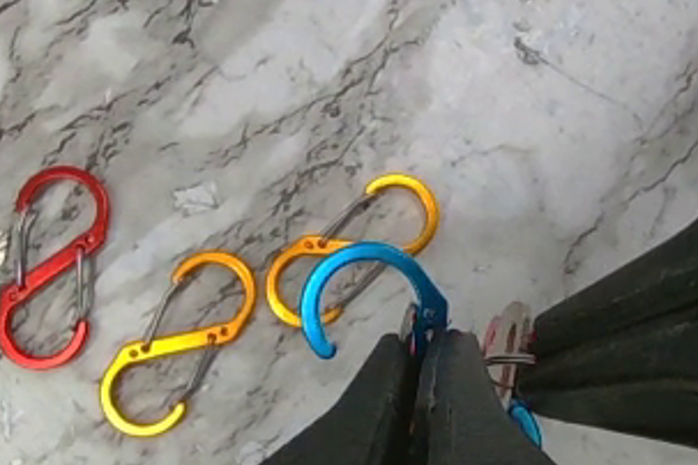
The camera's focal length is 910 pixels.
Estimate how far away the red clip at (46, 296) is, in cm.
22.6
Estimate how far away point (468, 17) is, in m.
0.253
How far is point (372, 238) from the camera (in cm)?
24.2
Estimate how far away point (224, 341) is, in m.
0.228
